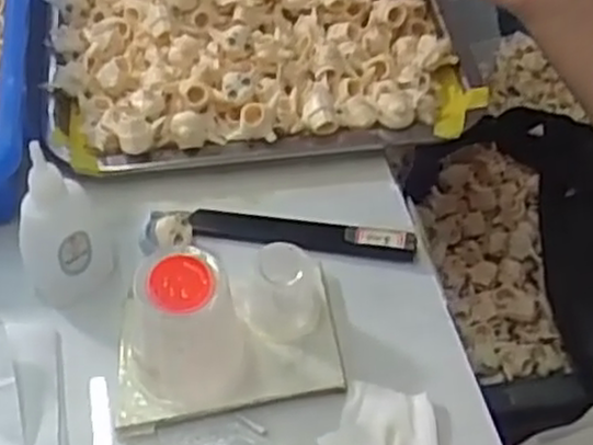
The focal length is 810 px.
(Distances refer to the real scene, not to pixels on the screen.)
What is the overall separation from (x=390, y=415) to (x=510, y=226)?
0.313 meters

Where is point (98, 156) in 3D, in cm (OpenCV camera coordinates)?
(-11.3, -3.8, 45.1)

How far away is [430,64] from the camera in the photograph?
502 millimetres

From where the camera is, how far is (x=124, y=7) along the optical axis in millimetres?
517

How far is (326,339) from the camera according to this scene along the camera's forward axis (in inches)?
15.44

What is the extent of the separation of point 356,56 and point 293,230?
132 millimetres

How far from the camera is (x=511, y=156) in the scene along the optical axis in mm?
697

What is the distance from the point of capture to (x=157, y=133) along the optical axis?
44.8 cm

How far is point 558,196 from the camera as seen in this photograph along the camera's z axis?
0.657 meters

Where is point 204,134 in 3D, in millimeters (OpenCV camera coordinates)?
(-52, -49, 448)

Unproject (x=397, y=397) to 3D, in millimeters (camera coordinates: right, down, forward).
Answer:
(45, 80, 381)

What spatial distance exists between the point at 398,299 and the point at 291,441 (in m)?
0.098

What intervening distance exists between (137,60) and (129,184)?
0.083 m

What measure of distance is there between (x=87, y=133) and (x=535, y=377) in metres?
0.341

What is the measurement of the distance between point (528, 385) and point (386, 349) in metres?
0.183

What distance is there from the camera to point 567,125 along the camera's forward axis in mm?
707

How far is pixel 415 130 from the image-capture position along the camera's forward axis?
473mm

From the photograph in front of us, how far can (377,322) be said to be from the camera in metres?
0.412
